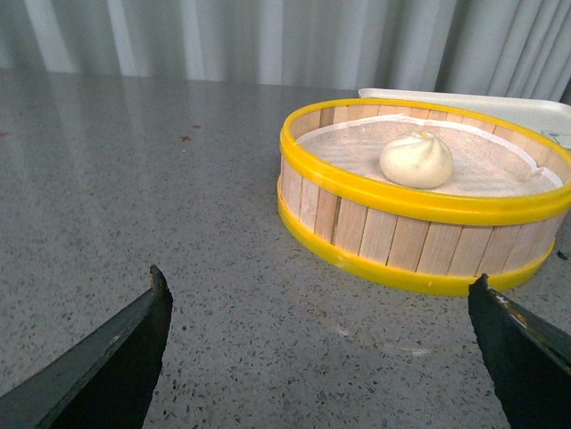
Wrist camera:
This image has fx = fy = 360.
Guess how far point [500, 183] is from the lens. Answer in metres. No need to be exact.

approx. 0.30 metres

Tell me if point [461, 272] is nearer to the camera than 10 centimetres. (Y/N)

N

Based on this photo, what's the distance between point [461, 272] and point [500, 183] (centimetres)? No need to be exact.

approx. 13 centimetres

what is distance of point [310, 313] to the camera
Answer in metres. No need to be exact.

approx. 0.20 metres

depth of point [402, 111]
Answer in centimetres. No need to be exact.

approx. 37 centimetres

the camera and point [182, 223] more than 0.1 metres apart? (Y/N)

Y

